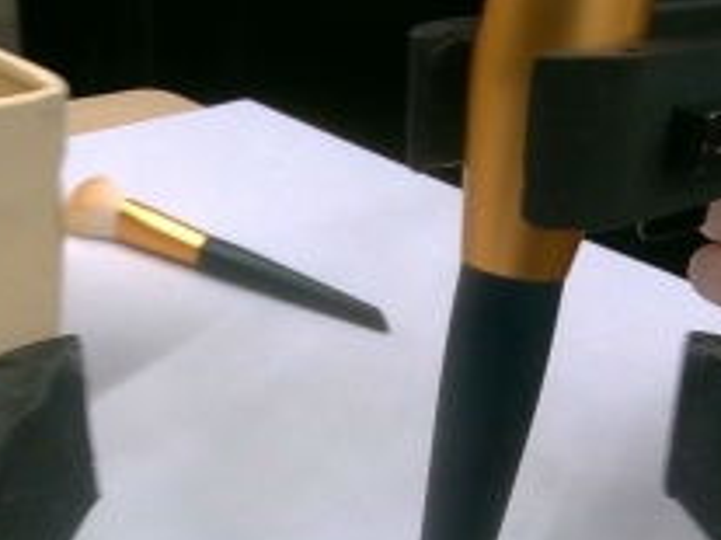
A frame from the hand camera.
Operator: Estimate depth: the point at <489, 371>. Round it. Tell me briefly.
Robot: It's about 12cm away.
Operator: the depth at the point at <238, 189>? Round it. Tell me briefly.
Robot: Roughly 47cm.
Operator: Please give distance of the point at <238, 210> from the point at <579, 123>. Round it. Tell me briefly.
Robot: Straight line: 36cm.
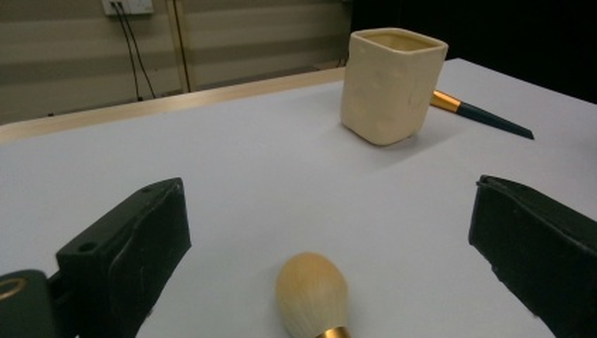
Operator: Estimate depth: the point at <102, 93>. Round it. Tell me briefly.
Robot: It's about 129cm away.
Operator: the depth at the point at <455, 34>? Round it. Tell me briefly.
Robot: Roughly 107cm.
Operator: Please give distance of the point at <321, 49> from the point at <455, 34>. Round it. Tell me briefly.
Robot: Straight line: 86cm.
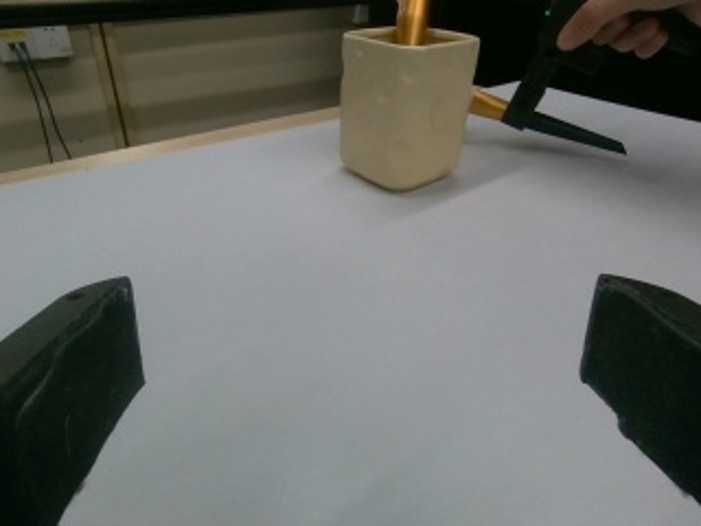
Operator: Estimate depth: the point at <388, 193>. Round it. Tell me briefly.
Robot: It's about 38cm away.
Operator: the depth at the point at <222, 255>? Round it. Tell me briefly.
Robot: Roughly 30cm.
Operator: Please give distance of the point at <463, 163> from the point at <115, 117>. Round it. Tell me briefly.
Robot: Straight line: 130cm.
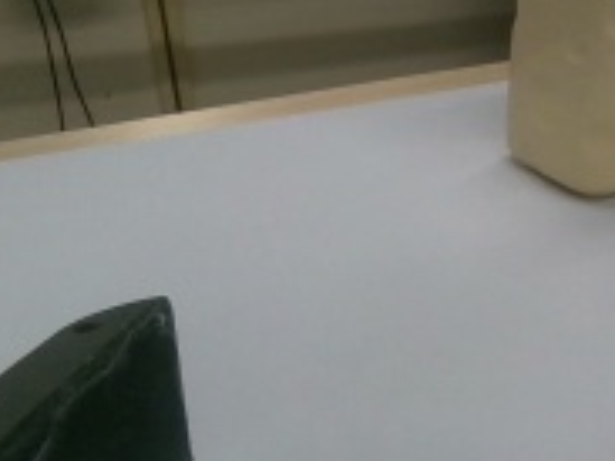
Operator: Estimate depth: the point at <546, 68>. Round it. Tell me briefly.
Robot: It's about 35cm away.
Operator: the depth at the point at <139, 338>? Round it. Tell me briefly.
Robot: Roughly 9cm.
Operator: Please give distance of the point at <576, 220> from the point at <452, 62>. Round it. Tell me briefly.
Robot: Straight line: 155cm.
